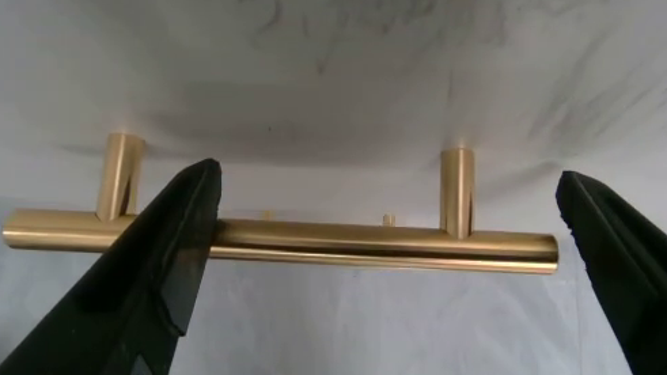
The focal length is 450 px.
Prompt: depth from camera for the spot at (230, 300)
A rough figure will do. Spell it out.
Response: fifty-three centimetres

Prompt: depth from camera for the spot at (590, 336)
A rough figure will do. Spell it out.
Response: fifty-two centimetres

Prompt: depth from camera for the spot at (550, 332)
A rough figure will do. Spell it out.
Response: fifty-two centimetres

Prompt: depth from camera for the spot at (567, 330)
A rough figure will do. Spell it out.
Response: fifty-two centimetres

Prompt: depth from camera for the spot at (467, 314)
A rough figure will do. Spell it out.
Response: fifty-two centimetres

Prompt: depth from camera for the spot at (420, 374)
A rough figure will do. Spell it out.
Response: fifty-one centimetres

